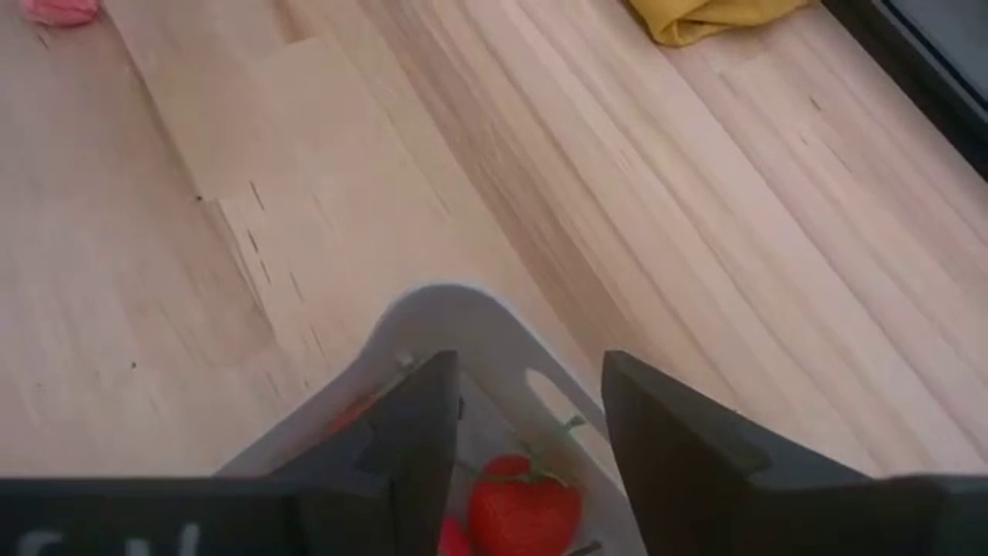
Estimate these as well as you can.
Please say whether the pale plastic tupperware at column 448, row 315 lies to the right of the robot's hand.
No.
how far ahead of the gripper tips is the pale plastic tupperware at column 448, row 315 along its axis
Roughly 39mm.
